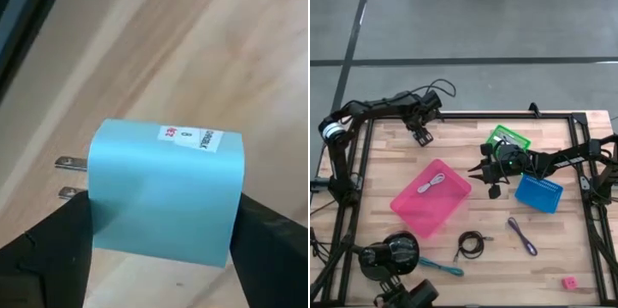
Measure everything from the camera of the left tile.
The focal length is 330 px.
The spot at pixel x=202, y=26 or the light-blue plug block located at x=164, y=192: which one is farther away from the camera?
spot at pixel x=202, y=26
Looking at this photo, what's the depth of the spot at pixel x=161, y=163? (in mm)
91
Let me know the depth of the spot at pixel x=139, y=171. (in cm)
9.2
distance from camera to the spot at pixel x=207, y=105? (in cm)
14.1
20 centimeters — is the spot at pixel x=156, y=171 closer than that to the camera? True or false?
true
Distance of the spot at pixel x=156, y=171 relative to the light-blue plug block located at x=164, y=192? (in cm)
0.7
